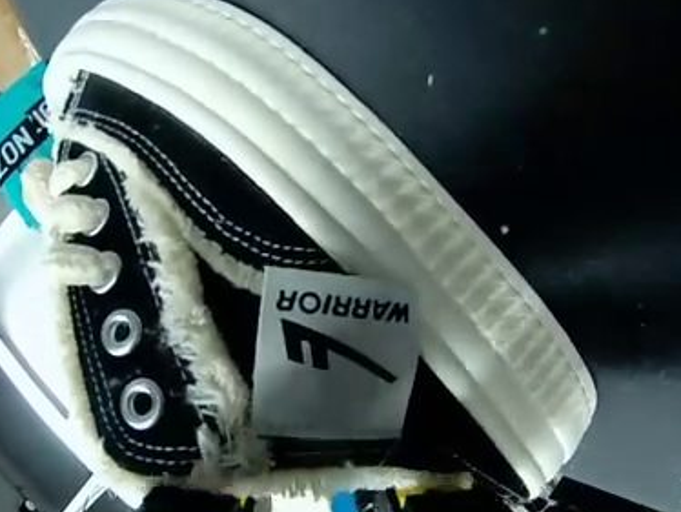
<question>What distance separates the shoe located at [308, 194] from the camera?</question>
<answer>Roughly 84 mm from the viewpoint.</answer>
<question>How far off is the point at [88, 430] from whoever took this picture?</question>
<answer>It's about 68 mm away.</answer>
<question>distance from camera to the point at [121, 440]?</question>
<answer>I'd estimate 69 mm.</answer>
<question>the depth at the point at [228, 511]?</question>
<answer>Its depth is about 64 mm.</answer>
